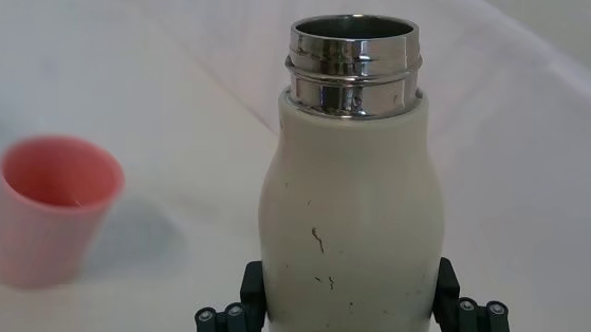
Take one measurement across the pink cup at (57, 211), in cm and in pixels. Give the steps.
True span ≈ 10.1 cm
Opposite edges: (49, 287), (65, 137)
Span in pixels = √((65 - 49)² + (287 - 137)²) = 151 px
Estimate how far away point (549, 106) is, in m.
0.43
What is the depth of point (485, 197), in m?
0.48
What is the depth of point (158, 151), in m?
0.45
